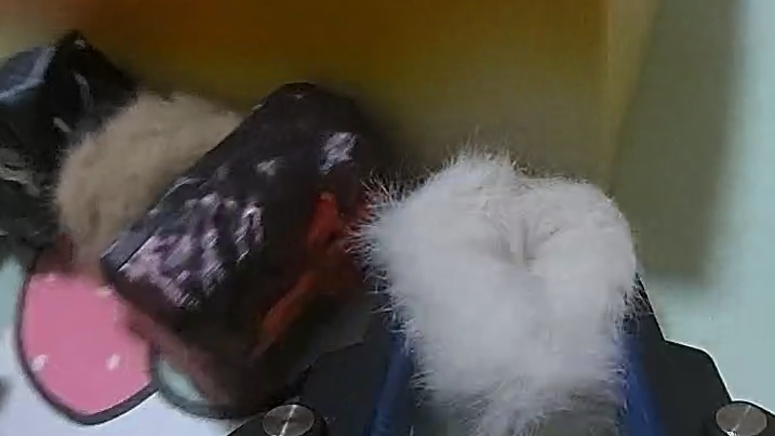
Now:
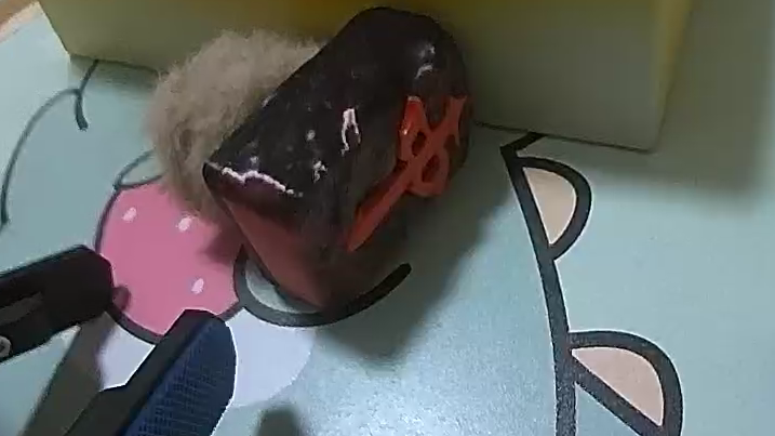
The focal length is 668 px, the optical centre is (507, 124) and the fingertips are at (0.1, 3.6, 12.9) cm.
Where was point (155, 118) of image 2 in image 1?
[66, 190]
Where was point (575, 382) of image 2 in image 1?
out of view
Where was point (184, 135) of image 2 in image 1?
[92, 215]
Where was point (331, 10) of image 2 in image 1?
[257, 72]
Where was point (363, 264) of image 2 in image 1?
[268, 368]
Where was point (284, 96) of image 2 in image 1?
[191, 186]
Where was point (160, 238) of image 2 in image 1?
[79, 305]
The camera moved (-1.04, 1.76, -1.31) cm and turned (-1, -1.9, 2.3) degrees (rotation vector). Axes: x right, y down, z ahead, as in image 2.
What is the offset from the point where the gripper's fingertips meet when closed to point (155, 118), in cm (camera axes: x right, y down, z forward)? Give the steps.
Same point in image 1: (66, 190)
Lens distortion: too large to triangulate
Depth by eye ≈ 13.9 cm
Right of the camera ≈ -8.1 cm
Down from the camera ≈ -0.1 cm
Offset = (right, down, depth) - fingertips = (-8.1, -0.1, 13.9) - (0.1, 3.6, 12.9) = (-8.2, -3.7, 1.0) cm
Between the fingers? no
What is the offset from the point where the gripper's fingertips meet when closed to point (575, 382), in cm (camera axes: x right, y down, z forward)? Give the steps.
Same point in image 1: out of view, so can't triangulate
Depth by eye ≈ 11.8 cm
Right of the camera ≈ 1.3 cm
Down from the camera ≈ 4.8 cm
Offset = (right, down, depth) - fingertips = (1.3, 4.8, 11.8) - (0.1, 3.6, 12.9) = (1.2, 1.2, -1.1) cm
Between the fingers? yes
